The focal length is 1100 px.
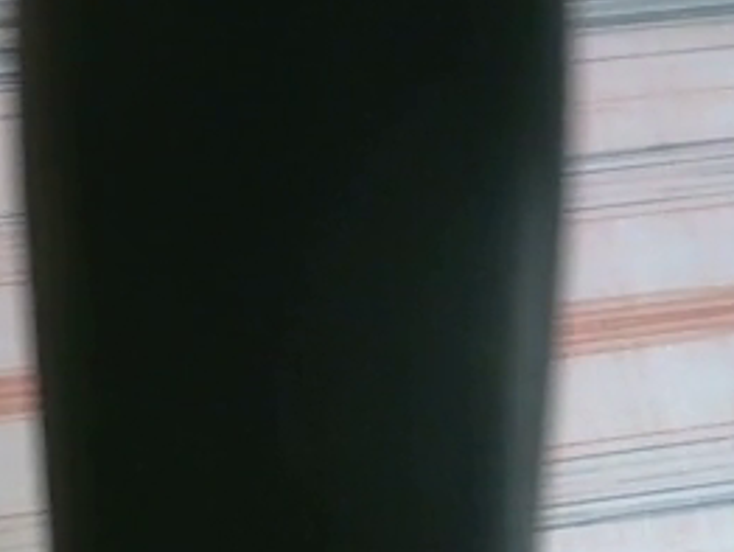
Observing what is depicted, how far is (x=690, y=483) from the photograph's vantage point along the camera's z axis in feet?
2.425

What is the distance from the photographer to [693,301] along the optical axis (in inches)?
30.53

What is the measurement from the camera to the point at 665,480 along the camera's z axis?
737 mm

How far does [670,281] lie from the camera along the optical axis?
77.7 cm

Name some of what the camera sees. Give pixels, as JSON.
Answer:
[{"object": "phone case", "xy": [298, 155]}]

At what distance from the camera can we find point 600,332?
758 mm

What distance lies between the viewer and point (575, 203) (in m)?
0.783

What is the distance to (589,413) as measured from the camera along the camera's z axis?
741mm
